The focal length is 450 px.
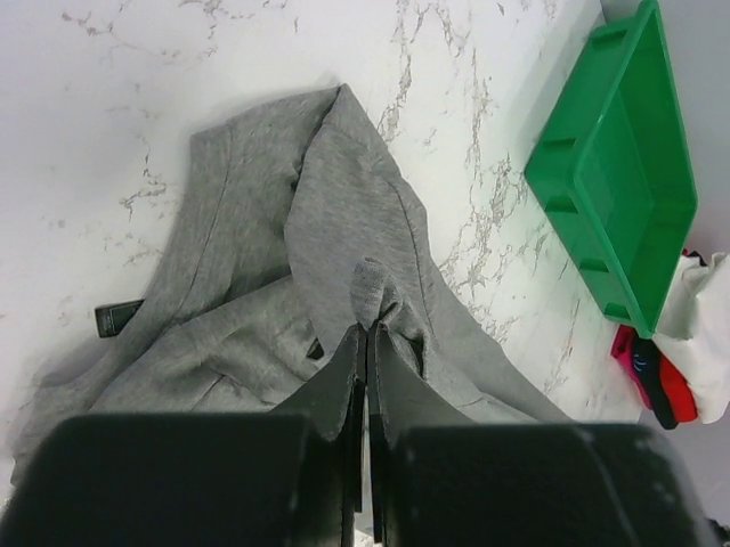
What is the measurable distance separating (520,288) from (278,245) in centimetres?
30.8

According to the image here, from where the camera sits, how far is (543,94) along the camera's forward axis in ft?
1.525

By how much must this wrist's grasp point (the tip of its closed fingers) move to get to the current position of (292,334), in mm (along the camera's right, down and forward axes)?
(-50, 20, 142)

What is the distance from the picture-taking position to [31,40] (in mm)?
192

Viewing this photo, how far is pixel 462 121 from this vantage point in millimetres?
387

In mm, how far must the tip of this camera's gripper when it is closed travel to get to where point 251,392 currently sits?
144

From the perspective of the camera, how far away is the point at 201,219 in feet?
0.822

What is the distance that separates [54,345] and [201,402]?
0.077 meters

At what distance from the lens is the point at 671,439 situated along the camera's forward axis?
2.858 ft

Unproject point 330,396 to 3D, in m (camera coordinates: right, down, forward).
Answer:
(-0.008, 0.023, 0.084)

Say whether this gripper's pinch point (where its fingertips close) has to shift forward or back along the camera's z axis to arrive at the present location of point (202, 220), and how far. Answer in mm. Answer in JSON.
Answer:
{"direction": "forward", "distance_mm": 102}

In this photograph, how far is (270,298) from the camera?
273mm

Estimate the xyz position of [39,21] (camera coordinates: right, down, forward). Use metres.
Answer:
(-0.145, -0.111, 0.193)

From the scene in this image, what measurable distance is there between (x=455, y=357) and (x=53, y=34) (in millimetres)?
363

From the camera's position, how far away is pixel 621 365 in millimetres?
751

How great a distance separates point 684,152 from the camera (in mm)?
605

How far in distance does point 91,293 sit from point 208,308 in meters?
0.059

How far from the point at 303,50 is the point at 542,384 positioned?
478 millimetres

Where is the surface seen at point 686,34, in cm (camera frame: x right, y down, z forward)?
(36.0, -27.5, 50.5)

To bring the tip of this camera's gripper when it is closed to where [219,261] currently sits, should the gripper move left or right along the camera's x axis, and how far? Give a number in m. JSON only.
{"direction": "left", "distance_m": 0.088}

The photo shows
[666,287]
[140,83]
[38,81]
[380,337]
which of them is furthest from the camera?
[666,287]

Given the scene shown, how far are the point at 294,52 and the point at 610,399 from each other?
736 mm

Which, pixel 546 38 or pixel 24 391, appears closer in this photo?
pixel 24 391

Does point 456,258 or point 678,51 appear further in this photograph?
point 678,51

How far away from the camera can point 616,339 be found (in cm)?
70.9

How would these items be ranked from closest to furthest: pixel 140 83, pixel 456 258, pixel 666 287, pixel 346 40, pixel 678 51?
pixel 140 83
pixel 346 40
pixel 456 258
pixel 678 51
pixel 666 287
